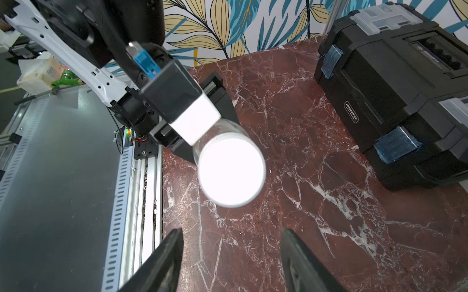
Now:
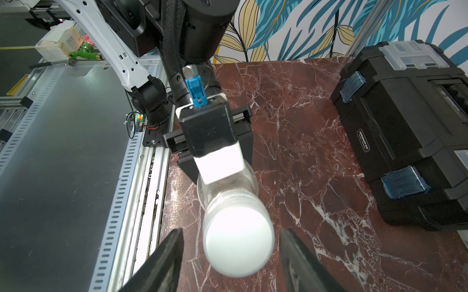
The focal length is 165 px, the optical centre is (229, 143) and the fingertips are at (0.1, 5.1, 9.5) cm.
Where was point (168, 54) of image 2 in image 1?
[115, 50]
